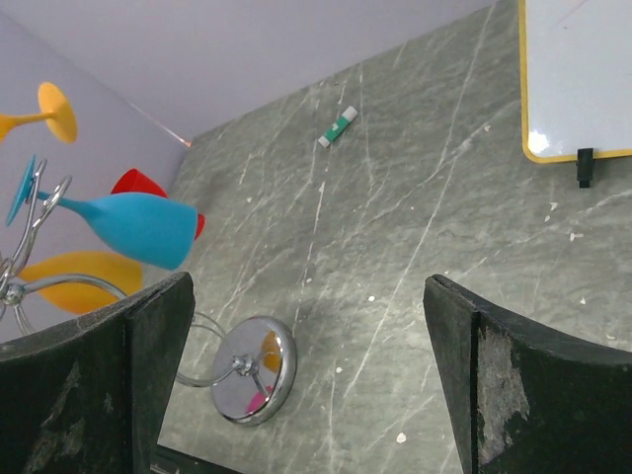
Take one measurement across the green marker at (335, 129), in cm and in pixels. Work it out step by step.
True size ≈ 8.4 cm
Endpoints: (321, 145), (355, 109)
Size in the image = √((355 - 321)² + (145 - 109)²) = 50 px
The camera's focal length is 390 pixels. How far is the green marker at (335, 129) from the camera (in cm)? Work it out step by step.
Distance = focal length · true size / size in the image = 390 · 8.4 / 50 = 65.5 cm
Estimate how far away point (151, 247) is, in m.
0.415
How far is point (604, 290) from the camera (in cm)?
34.5
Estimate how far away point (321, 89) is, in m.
0.782
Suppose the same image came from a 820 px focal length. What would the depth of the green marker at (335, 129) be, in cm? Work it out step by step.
Distance = focal length · true size / size in the image = 820 · 8.4 / 50 = 137.8 cm
